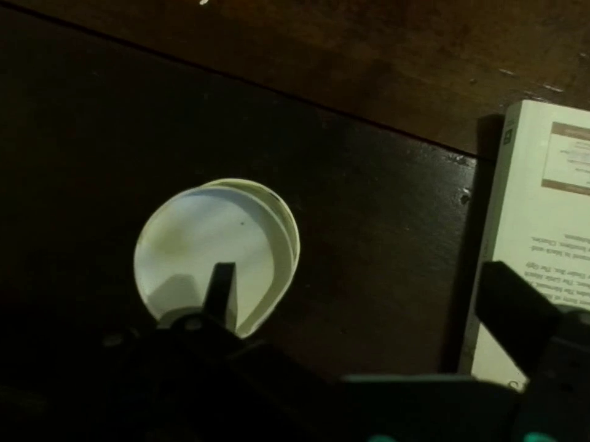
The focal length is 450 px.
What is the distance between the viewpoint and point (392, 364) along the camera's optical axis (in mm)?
285

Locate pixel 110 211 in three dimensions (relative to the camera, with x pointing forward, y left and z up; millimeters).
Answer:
(274, 114, 6)

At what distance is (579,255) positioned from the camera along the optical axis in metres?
0.27

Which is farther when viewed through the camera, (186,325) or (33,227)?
(33,227)

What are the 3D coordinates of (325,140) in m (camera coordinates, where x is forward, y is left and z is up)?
(0.287, -0.019, 0.051)

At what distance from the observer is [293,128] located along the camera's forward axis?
28.5cm

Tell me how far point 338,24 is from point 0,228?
24.8 cm

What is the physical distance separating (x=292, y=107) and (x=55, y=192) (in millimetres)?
156

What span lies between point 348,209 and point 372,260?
3.6cm

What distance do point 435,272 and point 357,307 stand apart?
0.179 ft

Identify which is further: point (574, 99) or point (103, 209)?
point (574, 99)

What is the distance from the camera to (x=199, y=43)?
285mm

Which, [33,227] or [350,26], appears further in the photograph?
[350,26]

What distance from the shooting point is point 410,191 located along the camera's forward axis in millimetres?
290

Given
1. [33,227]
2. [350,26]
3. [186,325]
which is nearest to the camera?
[186,325]

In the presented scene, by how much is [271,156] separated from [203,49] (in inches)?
3.19

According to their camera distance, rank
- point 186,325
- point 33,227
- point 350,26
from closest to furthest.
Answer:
1. point 186,325
2. point 33,227
3. point 350,26

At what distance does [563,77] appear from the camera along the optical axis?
12.33 inches

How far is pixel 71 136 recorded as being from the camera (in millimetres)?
273

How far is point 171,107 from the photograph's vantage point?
0.28m

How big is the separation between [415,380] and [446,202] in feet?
0.70

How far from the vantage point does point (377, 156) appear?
29.0 cm

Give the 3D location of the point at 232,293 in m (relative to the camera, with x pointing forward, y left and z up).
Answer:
(0.138, 0.019, -0.022)
